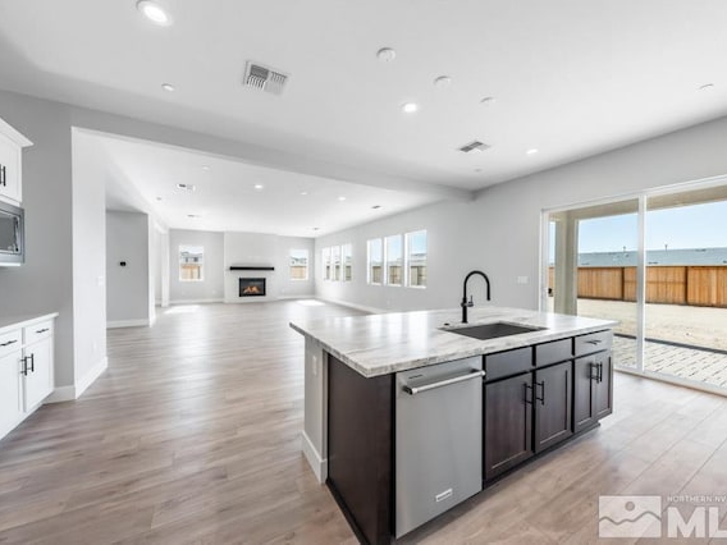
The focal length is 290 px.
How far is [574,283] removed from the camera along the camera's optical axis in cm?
475

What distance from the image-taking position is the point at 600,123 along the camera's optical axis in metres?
3.10

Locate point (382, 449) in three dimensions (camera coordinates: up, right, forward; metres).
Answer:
(-0.78, 0.08, 1.28)

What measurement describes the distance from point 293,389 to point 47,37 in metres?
3.40

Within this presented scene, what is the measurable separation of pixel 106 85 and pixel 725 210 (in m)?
6.40

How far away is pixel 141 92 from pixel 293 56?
1.49 metres

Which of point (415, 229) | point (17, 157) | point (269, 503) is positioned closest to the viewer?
point (269, 503)

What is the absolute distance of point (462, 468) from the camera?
1.51 meters

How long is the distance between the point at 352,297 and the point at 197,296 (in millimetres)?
6058

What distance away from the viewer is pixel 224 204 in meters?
7.00

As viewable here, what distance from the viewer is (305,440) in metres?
2.07

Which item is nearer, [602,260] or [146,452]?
[146,452]

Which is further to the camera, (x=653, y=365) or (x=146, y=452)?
(x=653, y=365)

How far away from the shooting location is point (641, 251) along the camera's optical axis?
143 inches

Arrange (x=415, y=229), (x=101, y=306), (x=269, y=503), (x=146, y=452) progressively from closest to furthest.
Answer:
1. (x=269, y=503)
2. (x=146, y=452)
3. (x=101, y=306)
4. (x=415, y=229)

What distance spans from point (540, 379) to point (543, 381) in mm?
32

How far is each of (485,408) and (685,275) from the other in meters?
5.46

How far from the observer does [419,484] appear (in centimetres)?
137

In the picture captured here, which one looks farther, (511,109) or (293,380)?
(293,380)

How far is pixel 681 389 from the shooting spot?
315 cm

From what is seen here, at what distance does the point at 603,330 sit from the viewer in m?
2.30

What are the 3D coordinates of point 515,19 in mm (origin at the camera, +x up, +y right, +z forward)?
(1580, 949, 1826)

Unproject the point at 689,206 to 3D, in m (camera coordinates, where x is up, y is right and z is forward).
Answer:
(0.80, 3.97, 3.54)
